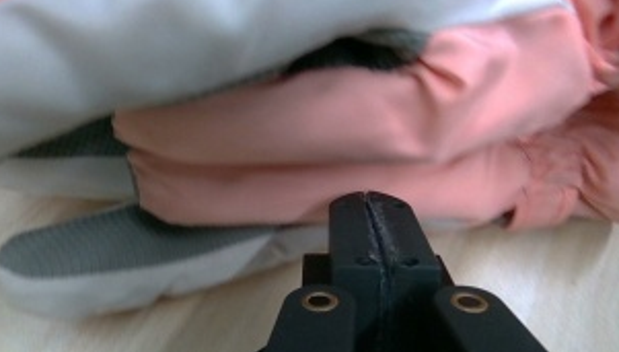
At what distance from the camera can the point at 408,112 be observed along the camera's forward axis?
0.10 metres

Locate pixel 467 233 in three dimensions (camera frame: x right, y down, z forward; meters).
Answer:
(0.055, 0.020, 0.152)

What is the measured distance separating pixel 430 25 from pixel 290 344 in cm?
5.5

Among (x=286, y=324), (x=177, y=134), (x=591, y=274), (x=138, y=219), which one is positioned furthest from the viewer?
(x=591, y=274)

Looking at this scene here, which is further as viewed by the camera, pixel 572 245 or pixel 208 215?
pixel 572 245

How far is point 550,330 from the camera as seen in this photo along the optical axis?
0.14 metres

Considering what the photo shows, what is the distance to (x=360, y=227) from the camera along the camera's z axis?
8.7 cm

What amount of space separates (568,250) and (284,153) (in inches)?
4.58

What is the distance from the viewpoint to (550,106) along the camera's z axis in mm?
104

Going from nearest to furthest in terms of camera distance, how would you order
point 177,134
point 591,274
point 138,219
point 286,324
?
point 286,324 → point 177,134 → point 138,219 → point 591,274

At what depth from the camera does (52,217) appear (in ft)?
0.46

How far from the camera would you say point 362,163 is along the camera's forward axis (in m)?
0.09

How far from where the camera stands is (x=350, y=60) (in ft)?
0.26

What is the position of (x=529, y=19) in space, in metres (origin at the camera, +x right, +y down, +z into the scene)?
(0.043, -0.031, 0.087)

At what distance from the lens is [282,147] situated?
0.318 ft

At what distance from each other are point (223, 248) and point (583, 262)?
0.12 meters

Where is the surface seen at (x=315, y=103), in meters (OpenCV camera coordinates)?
(0.001, -0.015, 0.093)

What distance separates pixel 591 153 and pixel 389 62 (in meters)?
0.08

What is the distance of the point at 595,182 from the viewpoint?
0.13m

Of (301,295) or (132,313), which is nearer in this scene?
(301,295)

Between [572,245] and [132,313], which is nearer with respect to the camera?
[132,313]

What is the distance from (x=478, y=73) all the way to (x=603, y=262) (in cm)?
11.5

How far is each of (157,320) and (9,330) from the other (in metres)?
0.04
